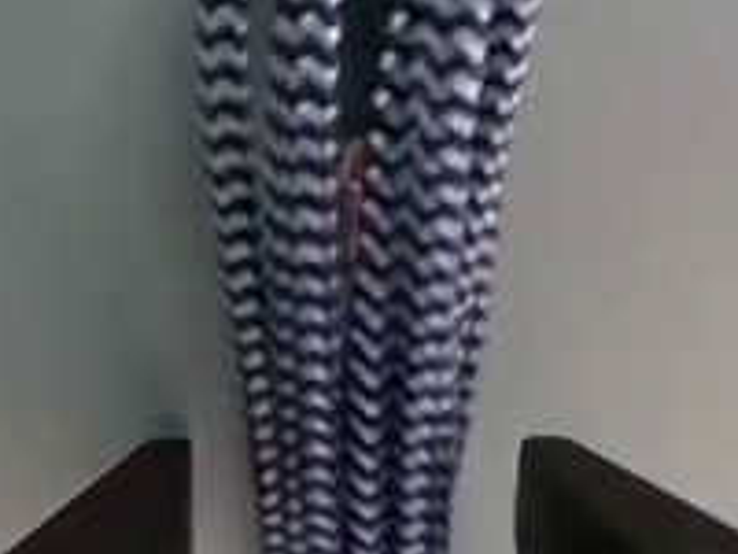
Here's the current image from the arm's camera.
the point at (49, 16) observed depth: 8.6 centimetres.
the point at (64, 456) distance from viewpoint: 10.5 centimetres.
3D dist the point at (49, 16) to the point at (138, 49): 0.7 centimetres.
more distant of the point at (138, 49) / the point at (241, 422): The point at (241, 422).
depth of the point at (190, 42): 9.0 centimetres.
depth to the point at (381, 134): 8.9 centimetres.
the point at (470, 94) depth from viewpoint: 8.6 centimetres.
